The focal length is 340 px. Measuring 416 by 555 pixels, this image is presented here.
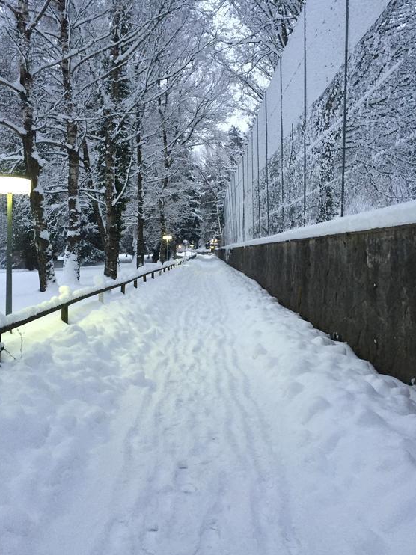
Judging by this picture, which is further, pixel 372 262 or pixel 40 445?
pixel 372 262

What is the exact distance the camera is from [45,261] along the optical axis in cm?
1064

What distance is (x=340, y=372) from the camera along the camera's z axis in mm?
3767

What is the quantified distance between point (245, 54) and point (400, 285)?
15997 millimetres

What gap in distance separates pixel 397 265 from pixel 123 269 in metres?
24.9

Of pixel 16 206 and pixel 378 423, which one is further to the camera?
pixel 16 206

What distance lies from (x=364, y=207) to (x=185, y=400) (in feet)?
11.6

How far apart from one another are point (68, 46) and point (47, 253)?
6.30 metres

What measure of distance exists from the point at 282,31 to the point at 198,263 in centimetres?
2419

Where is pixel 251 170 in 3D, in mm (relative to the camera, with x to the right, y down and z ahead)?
(2122, -5303, 16890)

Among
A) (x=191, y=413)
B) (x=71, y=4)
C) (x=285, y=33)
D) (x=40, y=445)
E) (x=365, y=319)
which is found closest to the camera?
(x=40, y=445)

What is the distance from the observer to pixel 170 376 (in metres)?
4.48

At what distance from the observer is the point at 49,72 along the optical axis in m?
12.4

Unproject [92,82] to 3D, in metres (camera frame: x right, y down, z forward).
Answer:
(-3.56, -6.00, 10.48)

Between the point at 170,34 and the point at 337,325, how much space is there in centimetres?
1408

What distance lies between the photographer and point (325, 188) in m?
6.21

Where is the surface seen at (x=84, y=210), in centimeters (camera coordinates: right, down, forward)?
(-876, -477, 2429)

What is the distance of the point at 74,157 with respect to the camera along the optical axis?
1109cm

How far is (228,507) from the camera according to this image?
7.38ft

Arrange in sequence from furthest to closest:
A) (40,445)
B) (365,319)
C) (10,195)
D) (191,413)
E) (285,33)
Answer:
(285,33) → (10,195) → (365,319) → (191,413) → (40,445)

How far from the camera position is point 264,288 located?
11.9m

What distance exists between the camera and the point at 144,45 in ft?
43.3

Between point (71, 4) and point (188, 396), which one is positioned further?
point (71, 4)
